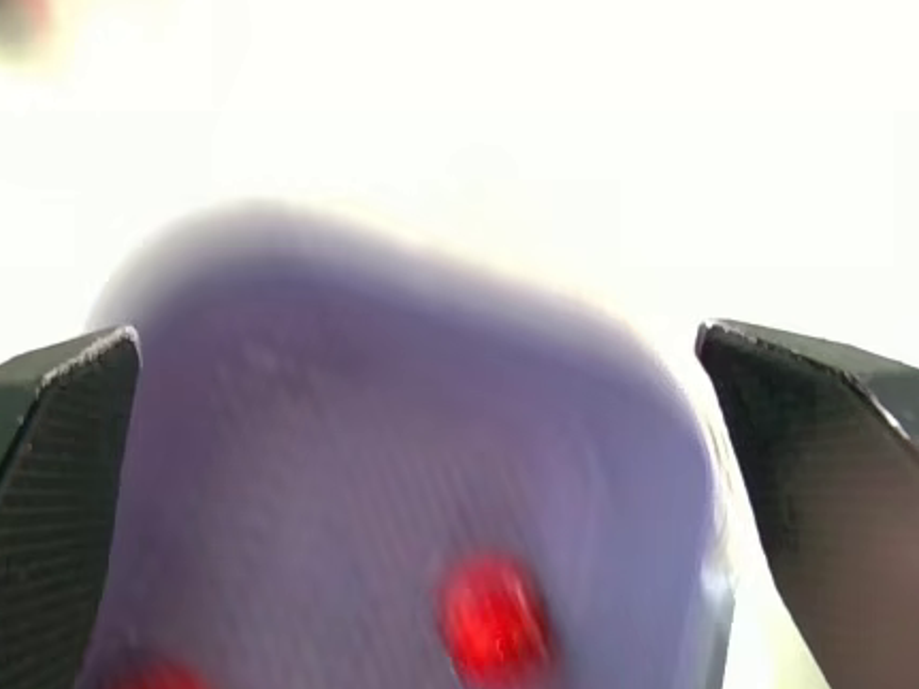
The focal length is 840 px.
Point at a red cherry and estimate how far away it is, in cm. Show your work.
Pixel: (497, 634)
Opposite edges: (445, 635), (544, 610)
Size in the image = √((544 - 445)² + (635 - 610)²) = 102 px
Actual size ≈ 2.6 cm
Distance from the camera = focal length · actual size / size in the image = 840 · 2.6 / 102 = 21.4 cm
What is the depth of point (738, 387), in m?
0.091
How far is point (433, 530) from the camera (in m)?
0.218
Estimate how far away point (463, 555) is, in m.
0.216
